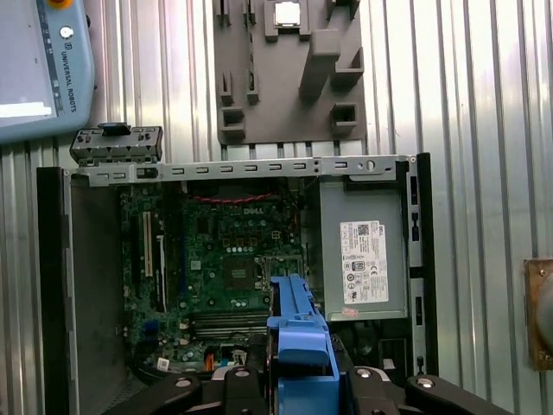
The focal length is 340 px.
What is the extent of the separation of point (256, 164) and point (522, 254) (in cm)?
42.4

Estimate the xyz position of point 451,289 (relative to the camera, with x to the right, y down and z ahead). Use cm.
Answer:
(24.9, 11.1, 48.4)

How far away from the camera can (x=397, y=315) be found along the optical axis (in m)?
0.324

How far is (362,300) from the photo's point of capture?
0.323 m

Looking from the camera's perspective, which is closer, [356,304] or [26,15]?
[356,304]

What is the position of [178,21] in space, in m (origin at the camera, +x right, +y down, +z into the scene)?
(-0.140, -0.271, 0.482)

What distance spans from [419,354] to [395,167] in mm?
175

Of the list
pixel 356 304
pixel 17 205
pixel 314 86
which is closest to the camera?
pixel 356 304

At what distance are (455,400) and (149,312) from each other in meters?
0.431

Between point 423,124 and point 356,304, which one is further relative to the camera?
point 423,124

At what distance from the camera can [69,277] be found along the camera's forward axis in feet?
1.017

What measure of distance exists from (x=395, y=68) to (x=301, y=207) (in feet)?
0.797

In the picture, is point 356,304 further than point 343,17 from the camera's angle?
No

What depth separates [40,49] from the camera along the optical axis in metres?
0.445

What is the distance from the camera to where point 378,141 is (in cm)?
48.3

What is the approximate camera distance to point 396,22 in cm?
48.7

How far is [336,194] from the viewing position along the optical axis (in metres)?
0.325

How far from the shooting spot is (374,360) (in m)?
0.462

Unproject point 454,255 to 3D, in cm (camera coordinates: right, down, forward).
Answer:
(25.4, 6.3, 48.4)

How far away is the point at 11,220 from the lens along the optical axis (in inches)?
18.63

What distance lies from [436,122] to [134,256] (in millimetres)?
460

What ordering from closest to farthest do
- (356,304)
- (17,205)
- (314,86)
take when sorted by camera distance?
(356,304), (314,86), (17,205)

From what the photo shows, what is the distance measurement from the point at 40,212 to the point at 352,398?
31.7 cm
